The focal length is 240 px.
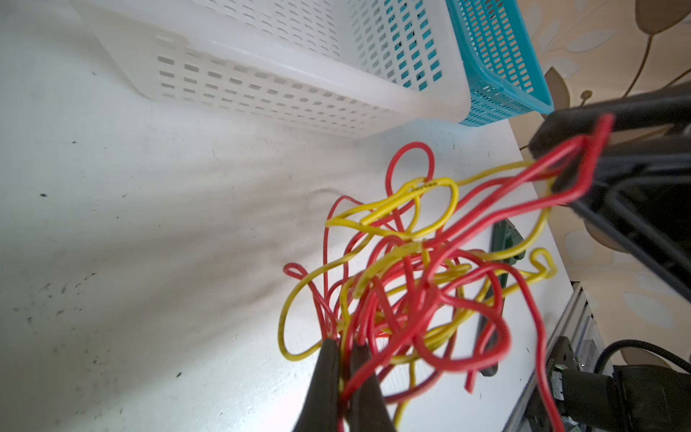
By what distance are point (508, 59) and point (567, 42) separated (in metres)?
0.238

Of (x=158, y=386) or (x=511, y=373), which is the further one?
(x=511, y=373)

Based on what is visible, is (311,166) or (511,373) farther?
(511,373)

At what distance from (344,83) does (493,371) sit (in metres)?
0.325

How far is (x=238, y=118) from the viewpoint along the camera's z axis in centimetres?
19.4

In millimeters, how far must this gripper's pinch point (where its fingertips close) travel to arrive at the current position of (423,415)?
195

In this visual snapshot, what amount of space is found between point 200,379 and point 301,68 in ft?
0.559

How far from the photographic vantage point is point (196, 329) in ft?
0.482

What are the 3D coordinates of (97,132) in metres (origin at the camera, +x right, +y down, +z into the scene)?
(-0.148, -0.046, 0.143)

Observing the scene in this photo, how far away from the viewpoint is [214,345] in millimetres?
150

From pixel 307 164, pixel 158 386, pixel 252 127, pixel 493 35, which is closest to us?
pixel 158 386

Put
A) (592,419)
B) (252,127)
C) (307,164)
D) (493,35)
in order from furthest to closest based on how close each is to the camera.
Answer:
(493,35) > (592,419) > (307,164) > (252,127)

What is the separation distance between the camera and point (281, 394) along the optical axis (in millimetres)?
164

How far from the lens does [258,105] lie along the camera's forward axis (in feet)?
0.550

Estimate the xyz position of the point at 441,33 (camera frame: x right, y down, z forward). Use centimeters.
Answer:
(8.5, -15.0, 21.1)

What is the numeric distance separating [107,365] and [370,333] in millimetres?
140

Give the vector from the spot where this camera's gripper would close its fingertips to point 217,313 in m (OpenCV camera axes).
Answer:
(-0.081, 0.008, 0.061)

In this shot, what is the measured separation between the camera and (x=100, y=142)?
0.143 metres

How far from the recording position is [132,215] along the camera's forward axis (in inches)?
5.62

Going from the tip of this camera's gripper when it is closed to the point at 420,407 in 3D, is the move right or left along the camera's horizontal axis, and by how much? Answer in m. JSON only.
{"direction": "right", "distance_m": 0.071}

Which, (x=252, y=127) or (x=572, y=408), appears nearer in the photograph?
(x=252, y=127)

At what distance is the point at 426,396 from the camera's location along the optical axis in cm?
23.2

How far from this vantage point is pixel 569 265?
57.7cm

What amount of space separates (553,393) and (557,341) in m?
0.106

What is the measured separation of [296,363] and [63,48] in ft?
0.780

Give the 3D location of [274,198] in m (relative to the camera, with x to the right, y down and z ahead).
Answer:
(-0.057, -0.013, 0.195)

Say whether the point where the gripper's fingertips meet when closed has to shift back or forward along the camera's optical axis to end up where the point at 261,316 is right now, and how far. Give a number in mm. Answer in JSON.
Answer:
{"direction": "forward", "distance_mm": 75}
